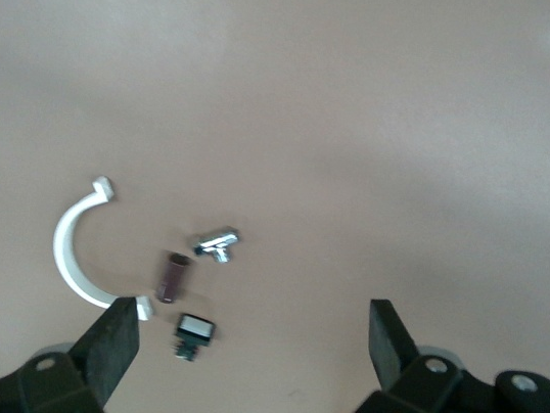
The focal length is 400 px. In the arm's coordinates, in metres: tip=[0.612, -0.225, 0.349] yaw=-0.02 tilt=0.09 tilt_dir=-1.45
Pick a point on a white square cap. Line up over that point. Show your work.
White square cap: pixel (197, 329)
Where the gripper would land: (267, 172)
Offset right in the image ≈ -0.100 m
Offset up in the image ≈ -0.211 m
Image right, in the arm's axes = (cos(yaw), sin(yaw)) = (cos(-0.02), sin(-0.02)) = (1.000, -0.020)
Image up, in the arm's axes = (-sin(yaw), cos(yaw)) = (0.020, 1.000)
Move = offset right * image right + offset up * image up = -0.100 * (1.000, -0.020) + (-0.211) * (0.020, 1.000) = (-0.104, -0.209) m
Goal = tip + move = (0.612, -0.225) + (-0.104, -0.209) = (0.508, -0.434) m
Distance to move = sqrt((-0.104)^2 + (-0.209)^2) = 0.233 m
Lined up before the move (within 0.02 m)? 0.233 >= 0.02, so no
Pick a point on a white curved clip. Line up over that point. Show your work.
White curved clip: pixel (62, 250)
Where the gripper would land: (267, 172)
Offset right in the image ≈ -0.272 m
Offset up in the image ≈ -0.096 m
Image right, in the arm's axes = (cos(yaw), sin(yaw)) = (cos(-0.02), sin(-0.02)) = (1.000, -0.020)
Image up, in the arm's axes = (-sin(yaw), cos(yaw)) = (0.020, 1.000)
Move = offset right * image right + offset up * image up = -0.272 * (1.000, -0.020) + (-0.096) * (0.020, 1.000) = (-0.274, -0.091) m
Goal = tip + move = (0.612, -0.225) + (-0.274, -0.091) = (0.338, -0.316) m
Distance to move = sqrt((-0.274)^2 + (-0.091)^2) = 0.289 m
Lined up before the move (within 0.02 m)? 0.289 >= 0.02, so no
